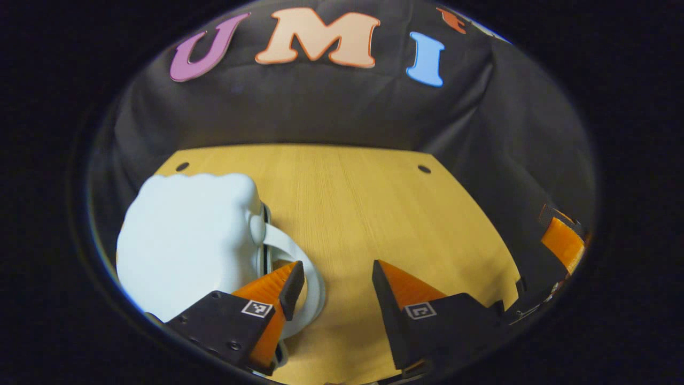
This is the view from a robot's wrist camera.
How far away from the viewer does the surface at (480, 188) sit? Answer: The depth is 62.5cm.
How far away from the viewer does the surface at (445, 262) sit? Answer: The depth is 27.7cm.
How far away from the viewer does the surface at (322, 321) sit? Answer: The depth is 18.0cm.
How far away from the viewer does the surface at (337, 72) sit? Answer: The depth is 34.9cm.
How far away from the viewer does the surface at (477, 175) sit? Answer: The depth is 58.2cm.
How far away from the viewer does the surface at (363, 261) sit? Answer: The depth is 26.9cm.
